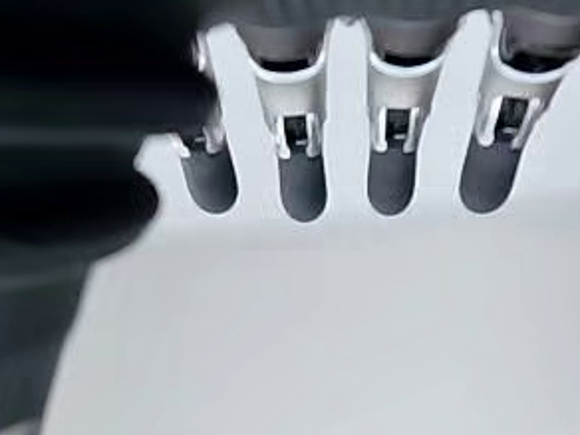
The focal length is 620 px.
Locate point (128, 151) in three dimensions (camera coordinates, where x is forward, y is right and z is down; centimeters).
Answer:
(10.1, -2.5, -1.0)

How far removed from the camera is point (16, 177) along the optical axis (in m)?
0.100

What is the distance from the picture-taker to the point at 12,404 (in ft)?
0.425

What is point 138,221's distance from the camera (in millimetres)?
127

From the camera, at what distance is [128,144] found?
95 millimetres

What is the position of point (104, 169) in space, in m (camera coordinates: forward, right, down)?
(0.102, -0.029, -0.007)

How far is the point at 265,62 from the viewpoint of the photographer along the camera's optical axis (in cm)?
15.4

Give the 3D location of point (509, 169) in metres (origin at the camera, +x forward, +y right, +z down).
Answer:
(0.175, 0.060, -0.013)

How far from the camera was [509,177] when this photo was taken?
0.179 metres

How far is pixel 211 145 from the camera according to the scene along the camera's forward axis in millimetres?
170

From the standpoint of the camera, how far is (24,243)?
11.1cm

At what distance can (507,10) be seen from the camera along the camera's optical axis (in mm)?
117
